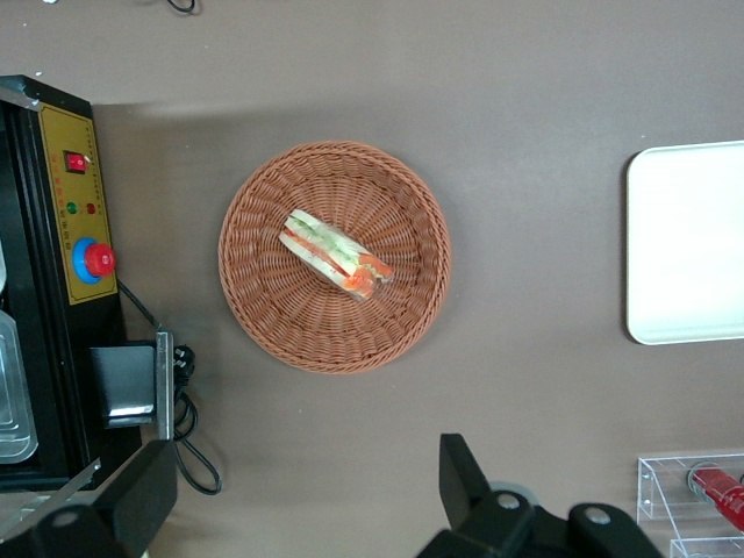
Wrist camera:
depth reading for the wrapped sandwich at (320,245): 53 centimeters
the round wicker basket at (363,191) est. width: 29 centimeters
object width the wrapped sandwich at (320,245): 5 centimeters
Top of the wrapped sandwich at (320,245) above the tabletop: 13 centimeters
